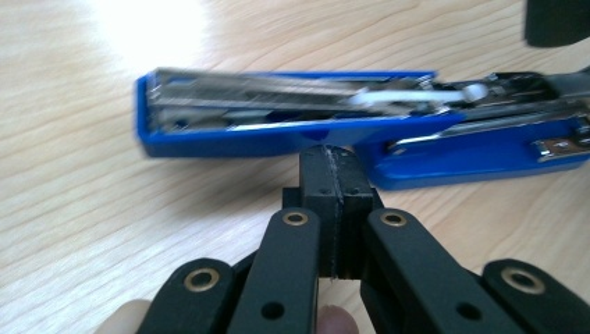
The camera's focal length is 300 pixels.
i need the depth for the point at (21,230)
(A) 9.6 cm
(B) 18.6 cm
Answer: (A)
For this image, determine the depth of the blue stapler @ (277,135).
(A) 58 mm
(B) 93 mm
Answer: (B)
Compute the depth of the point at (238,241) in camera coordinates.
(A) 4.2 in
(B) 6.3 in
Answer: (A)
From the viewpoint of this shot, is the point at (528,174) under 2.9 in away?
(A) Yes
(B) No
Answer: (B)
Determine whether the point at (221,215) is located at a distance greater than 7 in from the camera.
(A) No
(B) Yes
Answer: (A)
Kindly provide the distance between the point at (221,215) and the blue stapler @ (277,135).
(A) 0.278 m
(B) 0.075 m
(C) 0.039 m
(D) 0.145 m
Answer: (C)
